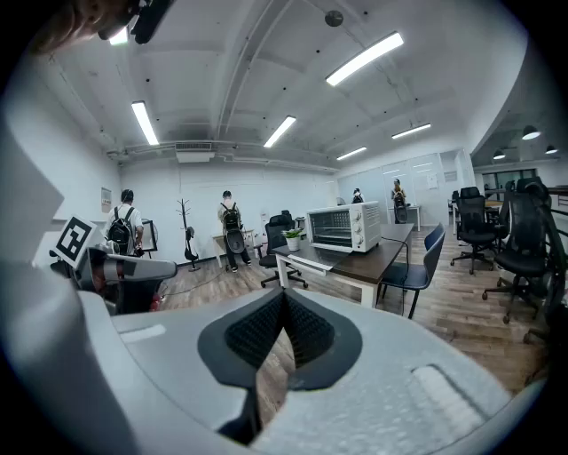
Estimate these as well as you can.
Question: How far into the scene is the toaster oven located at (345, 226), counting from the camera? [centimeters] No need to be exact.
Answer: roughly 72 centimeters

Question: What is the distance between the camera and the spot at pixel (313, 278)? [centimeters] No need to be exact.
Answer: roughly 194 centimeters

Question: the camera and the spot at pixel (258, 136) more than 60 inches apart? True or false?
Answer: true

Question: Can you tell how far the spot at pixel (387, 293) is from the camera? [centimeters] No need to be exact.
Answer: roughly 118 centimeters

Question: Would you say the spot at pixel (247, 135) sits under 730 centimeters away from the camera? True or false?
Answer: true

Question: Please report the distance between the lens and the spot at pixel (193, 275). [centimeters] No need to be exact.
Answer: roughly 248 centimeters

